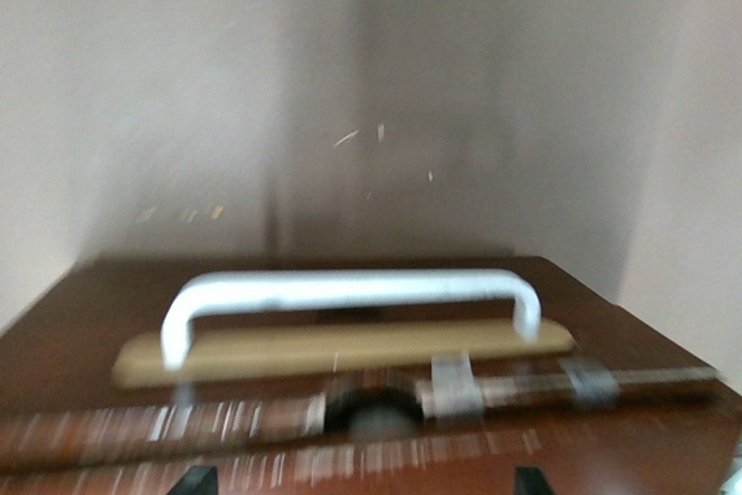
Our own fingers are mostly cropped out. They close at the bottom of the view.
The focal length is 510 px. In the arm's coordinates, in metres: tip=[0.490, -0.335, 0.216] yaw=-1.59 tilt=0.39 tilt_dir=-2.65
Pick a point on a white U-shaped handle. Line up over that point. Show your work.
White U-shaped handle: at (350, 294)
Where the gripper would land: (356, 425)
Gap right in the image ≈ 0.004 m
Gap up in the image ≈ 0.036 m
Image right, in the arm's axes = (cos(yaw), sin(yaw)) = (cos(-1.59), sin(-1.59)) = (-0.019, -1.000)
Image up, in the arm's axes = (-sin(yaw), cos(yaw)) = (1.000, -0.019)
Move = gap right * image right + gap up * image up = 0.004 * (-0.019, -1.000) + 0.036 * (1.000, -0.019) = (0.036, -0.005) m
Target = tip + move = (0.490, -0.335) + (0.036, -0.005) = (0.526, -0.340) m
Distance to move = sqrt(0.036^2 + (-0.005)^2) = 0.036 m
Lined up before the move (within 0.02 m)? 0.036 >= 0.02, so no
